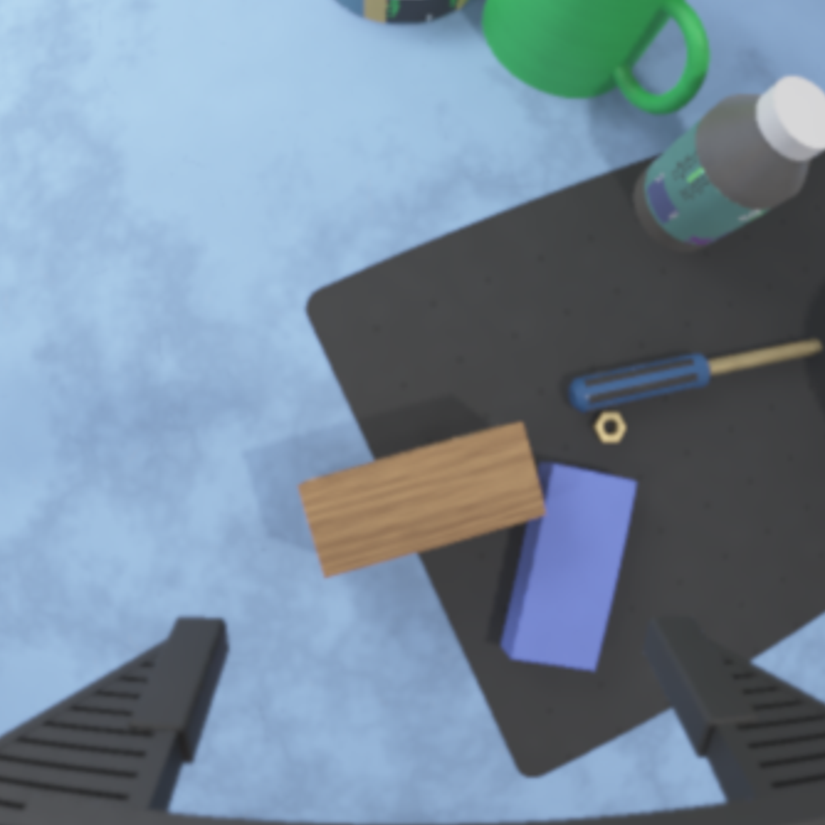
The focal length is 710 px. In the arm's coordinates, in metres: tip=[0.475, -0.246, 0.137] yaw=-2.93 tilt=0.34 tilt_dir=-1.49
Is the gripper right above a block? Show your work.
Block: at (421, 500)
Spot straight below the gripper: (391, 537)
Offset right in the picture ≈ 0.011 m
Offset up in the picture ≈ 0.015 m
Picture right, in the arm's axes = (cos(yaw), sin(yaw)) = (cos(-2.93), sin(-2.93)) = (-0.978, -0.210)
Picture up, in the arm's axes = (-sin(yaw), cos(yaw)) = (0.210, -0.978)
Move = offset right · picture right + offset up · picture up = 0.011 · (-0.978, -0.210) + 0.015 · (0.210, -0.978) = (-0.008, -0.017) m
Target = tip + move = (0.475, -0.246) + (-0.008, -0.017) = (0.467, -0.263) m
Distance to move = √((-0.008)² + (-0.017)²) = 0.019 m
Lined up (within 0.02 m)? 0.019 < 0.02, so yes
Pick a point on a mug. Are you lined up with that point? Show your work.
Mug: at (601, 3)
Spot straight below the gripper: (391, 537)
Offset right in the picture ≈ 0.083 m
Offset up in the picture ≈ 0.218 m
Picture right, in the arm's axes = (cos(yaw), sin(yaw)) = (cos(-2.93), sin(-2.93)) = (-0.978, -0.210)
Picture up, in the arm's axes = (-sin(yaw), cos(yaw)) = (0.210, -0.978)
Move = offset right · picture right + offset up · picture up = 0.083 · (-0.978, -0.210) + 0.218 · (0.210, -0.978) = (-0.035, -0.231) m
Target = tip + move = (0.475, -0.246) + (-0.035, -0.231) = (0.440, -0.477) m
Distance to move = √((-0.035)² + (-0.231)²) = 0.234 m
Lined up (within 0.02 m)? 0.234 ≥ 0.02, so no
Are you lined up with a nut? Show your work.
Nut: at (598, 428)
Spot straight below the gripper: (391, 537)
Offset right in the picture ≈ 0.099 m
Offset up in the picture ≈ 0.045 m
Picture right, in the arm's axes = (cos(yaw), sin(yaw)) = (cos(-2.93), sin(-2.93)) = (-0.978, -0.210)
Picture up, in the arm's axes = (-sin(yaw), cos(yaw)) = (0.210, -0.978)
Move = offset right · picture right + offset up · picture up = 0.099 · (-0.978, -0.210) + 0.045 · (0.210, -0.978) = (-0.087, -0.065) m
Target = tip + move = (0.475, -0.246) + (-0.087, -0.065) = (0.388, -0.311) m
Distance to move = √((-0.087)² + (-0.065)²) = 0.109 m
Lined up (within 0.02 m)? 0.109 ≥ 0.02, so no
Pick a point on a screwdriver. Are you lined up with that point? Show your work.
Screwdriver: at (670, 376)
Spot straight below the gripper: (391, 537)
Offset right in the picture ≈ 0.132 m
Offset up in the picture ≈ 0.070 m
Picture right, in the arm's axes = (cos(yaw), sin(yaw)) = (cos(-2.93), sin(-2.93)) = (-0.978, -0.210)
Picture up, in the arm's axes = (-sin(yaw), cos(yaw)) = (0.210, -0.978)
Move = offset right · picture right + offset up · picture up = 0.132 · (-0.978, -0.210) + 0.070 · (0.210, -0.978) = (-0.114, -0.096) m
Target = tip + move = (0.475, -0.246) + (-0.114, -0.096) = (0.361, -0.342) m
Distance to move = √((-0.114)² + (-0.096)²) = 0.149 m
Lined up (within 0.02 m)? 0.149 ≥ 0.02, so no
